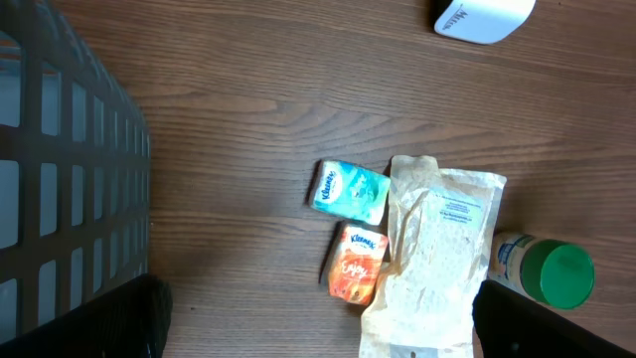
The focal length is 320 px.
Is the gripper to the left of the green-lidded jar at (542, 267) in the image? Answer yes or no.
Yes
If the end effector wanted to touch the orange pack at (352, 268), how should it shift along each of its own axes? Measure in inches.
The hand-frame displacement from the fingertips to the orange pack at (352, 268) is 1.3 in to the right, 6.1 in down and 7.4 in forward.
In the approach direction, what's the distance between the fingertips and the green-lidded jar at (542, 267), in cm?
Roughly 17.3 cm ahead of the tips.
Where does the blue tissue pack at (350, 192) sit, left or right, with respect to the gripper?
I'd say right.
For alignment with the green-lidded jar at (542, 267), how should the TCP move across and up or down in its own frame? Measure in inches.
Shift 8.5 in to the right and 5.6 in down.
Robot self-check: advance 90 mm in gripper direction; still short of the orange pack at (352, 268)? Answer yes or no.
Yes
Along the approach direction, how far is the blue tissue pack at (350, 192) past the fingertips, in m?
Estimated 0.218 m.
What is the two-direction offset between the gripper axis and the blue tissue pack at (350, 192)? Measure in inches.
The alignment correction needed for the blue tissue pack at (350, 192) in gripper coordinates is 1.2 in to the right and 3.3 in down.
